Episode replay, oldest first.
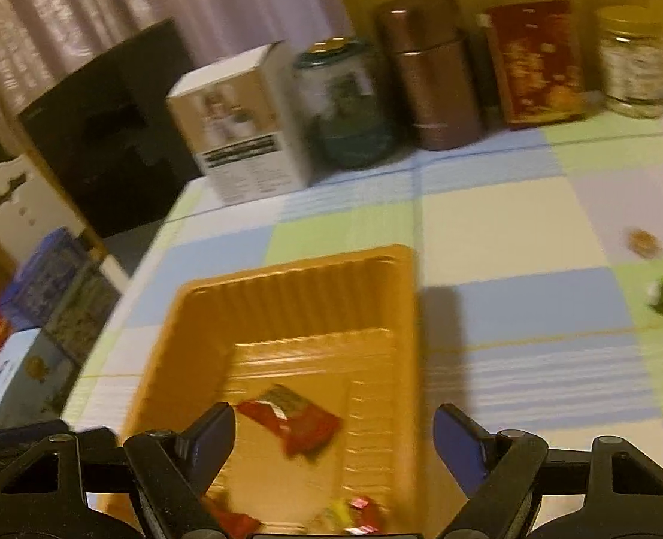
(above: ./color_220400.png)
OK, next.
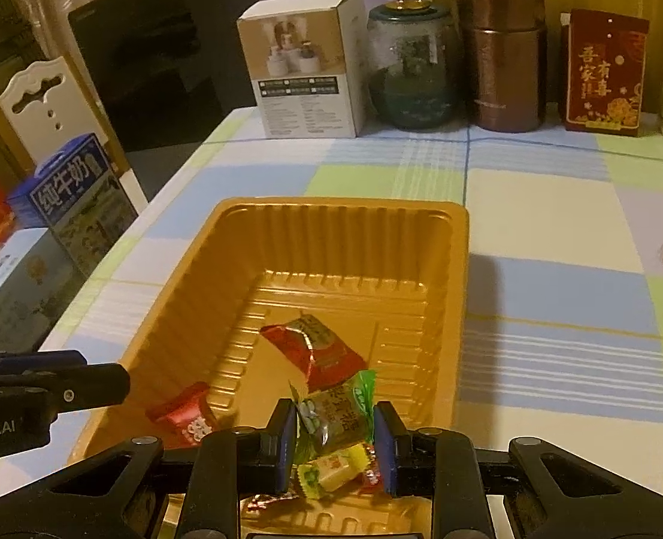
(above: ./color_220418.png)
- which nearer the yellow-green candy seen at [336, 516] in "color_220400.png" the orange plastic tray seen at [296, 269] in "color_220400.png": The yellow-green candy.
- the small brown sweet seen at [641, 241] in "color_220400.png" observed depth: 32.3 cm.
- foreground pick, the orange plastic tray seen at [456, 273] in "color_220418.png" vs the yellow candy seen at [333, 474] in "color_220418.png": The yellow candy.
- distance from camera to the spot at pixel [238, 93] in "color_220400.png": 50.6 cm.
